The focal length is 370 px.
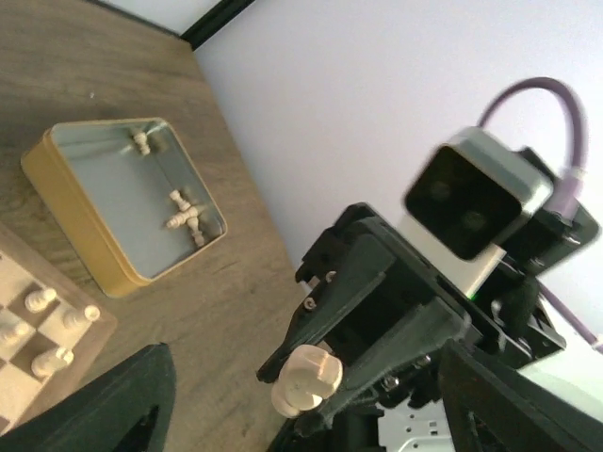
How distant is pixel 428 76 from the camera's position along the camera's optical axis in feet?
2.172

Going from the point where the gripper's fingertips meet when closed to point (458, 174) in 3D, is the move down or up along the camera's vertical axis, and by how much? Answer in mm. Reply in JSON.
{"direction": "up", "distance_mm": 56}

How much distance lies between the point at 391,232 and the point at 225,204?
1.608ft

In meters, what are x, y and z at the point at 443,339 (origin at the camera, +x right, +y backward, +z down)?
(0.056, -0.149, 0.045)

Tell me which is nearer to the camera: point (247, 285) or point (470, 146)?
point (470, 146)

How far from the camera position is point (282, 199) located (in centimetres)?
80.6

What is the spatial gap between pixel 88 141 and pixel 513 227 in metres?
0.469

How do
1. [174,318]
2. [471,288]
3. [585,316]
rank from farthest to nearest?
[585,316]
[174,318]
[471,288]

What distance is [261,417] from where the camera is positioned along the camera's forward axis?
51.4 centimetres

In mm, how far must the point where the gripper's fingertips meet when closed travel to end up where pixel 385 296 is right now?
95

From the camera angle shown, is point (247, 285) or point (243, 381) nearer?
point (243, 381)

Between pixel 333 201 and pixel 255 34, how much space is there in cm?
38.3

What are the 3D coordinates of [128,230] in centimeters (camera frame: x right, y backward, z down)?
(-21.6, -44.9, 0.1)

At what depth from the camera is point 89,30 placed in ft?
1.740

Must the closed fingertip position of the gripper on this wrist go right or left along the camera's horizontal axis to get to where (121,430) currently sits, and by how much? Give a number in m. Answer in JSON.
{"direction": "left", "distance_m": 0.034}

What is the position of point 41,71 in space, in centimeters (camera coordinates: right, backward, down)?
(-31.5, -43.7, -18.9)

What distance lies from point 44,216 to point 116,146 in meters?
0.149

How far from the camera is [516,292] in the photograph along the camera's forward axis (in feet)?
0.787

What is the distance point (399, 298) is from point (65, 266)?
34.5 centimetres

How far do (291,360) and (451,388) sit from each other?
0.045 m

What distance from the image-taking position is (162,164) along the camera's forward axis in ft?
1.748

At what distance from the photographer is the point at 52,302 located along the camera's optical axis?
321 mm

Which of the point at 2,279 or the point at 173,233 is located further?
the point at 173,233

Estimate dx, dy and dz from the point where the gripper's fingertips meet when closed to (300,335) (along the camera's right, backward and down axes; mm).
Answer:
(-3, -42, 5)

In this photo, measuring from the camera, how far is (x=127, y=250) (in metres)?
0.437

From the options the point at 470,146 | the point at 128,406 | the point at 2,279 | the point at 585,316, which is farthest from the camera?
the point at 585,316

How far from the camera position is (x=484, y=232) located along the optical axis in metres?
0.150
